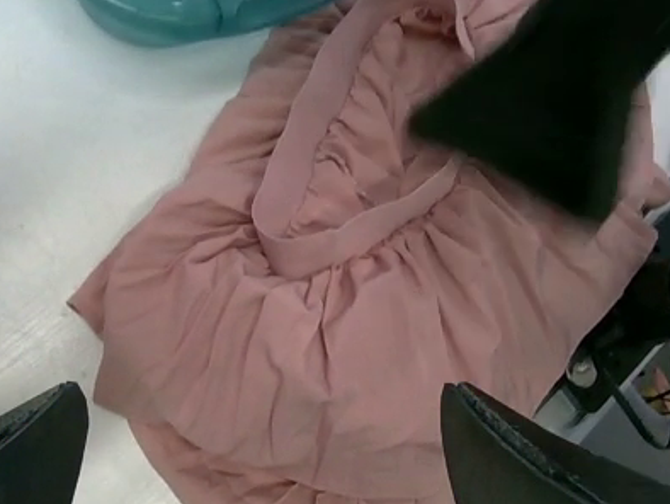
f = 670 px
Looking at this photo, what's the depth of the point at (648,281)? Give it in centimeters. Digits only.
50.8
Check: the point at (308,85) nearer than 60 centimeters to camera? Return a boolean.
true
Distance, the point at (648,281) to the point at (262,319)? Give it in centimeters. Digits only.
30.9
